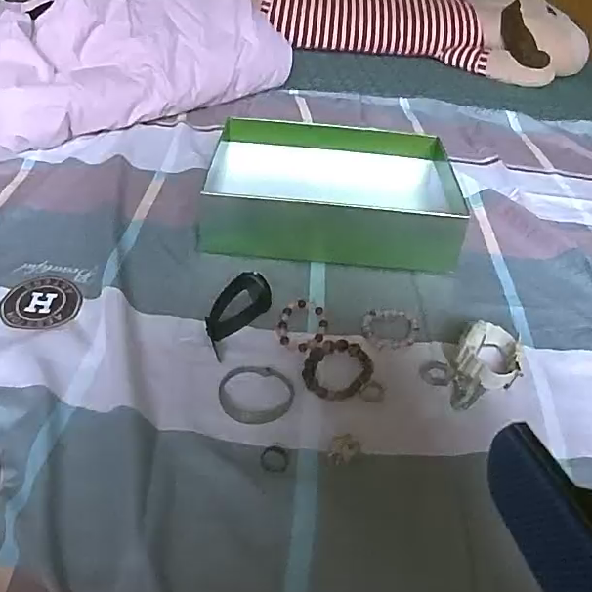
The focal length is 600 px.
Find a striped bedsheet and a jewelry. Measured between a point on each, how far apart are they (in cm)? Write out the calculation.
Striped bedsheet: pixel (145, 569), depth ≈ 34.4 cm
Jewelry: pixel (340, 344), depth ≈ 52.6 cm
Offset across the image ≈ 19.3 cm
Depth offset = 52.6 − 34.4 = 18.2 cm
Total distance = √(offset across the image² + depth offset²) = √(19.3² + 18.2²) = 26.5 cm
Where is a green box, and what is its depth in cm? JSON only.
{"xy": [259, 198], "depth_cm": 59.1}
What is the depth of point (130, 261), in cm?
62.0
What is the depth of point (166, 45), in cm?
90.3
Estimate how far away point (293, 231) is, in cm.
60.8
